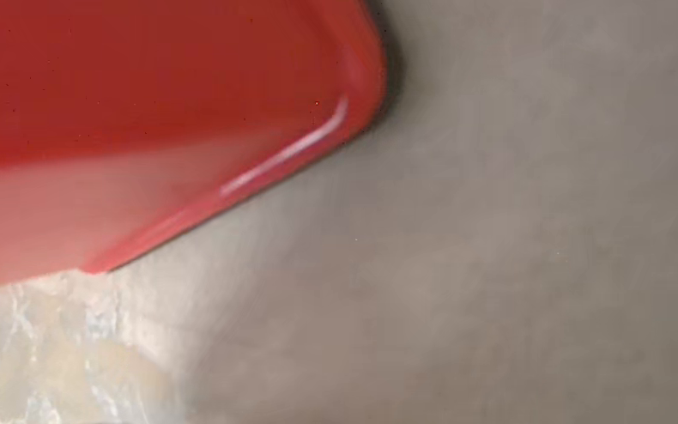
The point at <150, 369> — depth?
Around 102 millimetres

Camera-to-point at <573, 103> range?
Around 63 millimetres

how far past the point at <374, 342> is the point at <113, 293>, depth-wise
Around 25 millimetres

